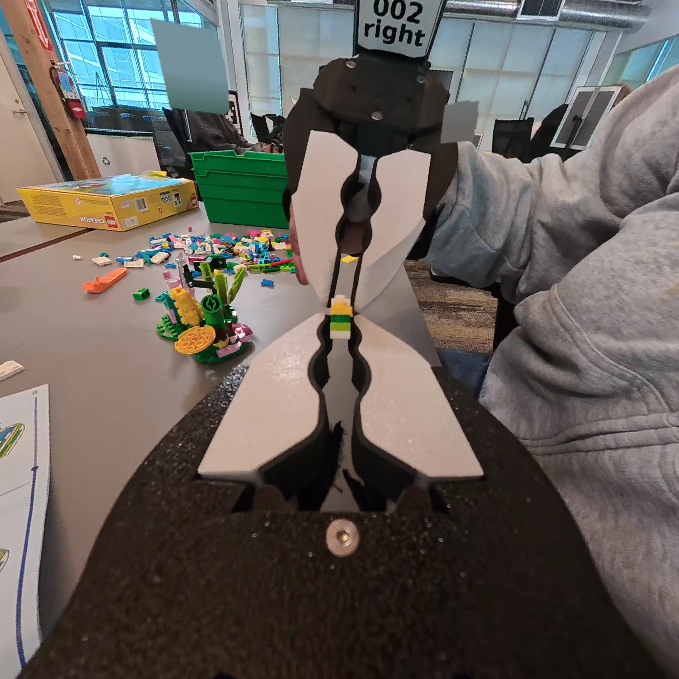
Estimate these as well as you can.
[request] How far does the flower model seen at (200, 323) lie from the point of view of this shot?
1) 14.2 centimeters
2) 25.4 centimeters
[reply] 2) 25.4 centimeters
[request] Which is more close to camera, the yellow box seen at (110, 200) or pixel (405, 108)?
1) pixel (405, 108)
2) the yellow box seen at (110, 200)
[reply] 1) pixel (405, 108)
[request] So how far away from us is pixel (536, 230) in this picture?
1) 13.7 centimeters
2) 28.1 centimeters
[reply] 2) 28.1 centimeters
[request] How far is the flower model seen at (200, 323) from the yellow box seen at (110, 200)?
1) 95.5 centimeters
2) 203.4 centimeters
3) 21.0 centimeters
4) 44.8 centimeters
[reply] 4) 44.8 centimeters
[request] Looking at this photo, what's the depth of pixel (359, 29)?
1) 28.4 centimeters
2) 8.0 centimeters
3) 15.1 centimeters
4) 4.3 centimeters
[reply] 3) 15.1 centimeters
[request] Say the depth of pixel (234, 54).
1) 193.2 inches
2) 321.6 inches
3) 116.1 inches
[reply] 1) 193.2 inches
